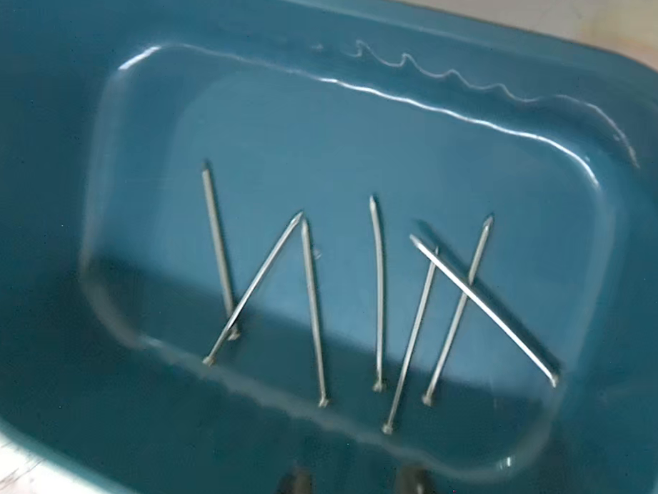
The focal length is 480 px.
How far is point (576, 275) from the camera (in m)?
0.178
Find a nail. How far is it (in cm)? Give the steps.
Position in the image: (420, 244)
Edge pixels: (411, 235), (557, 383)
Size in pixels = √((557 − 411)² + (383 − 235)²) = 208 px
True size ≈ 7.7 cm
Distance = focal length × true size ÷ size in pixels = 480 × 7.7 ÷ 208 = 17.8 cm
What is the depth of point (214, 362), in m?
0.220
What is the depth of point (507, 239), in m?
0.183
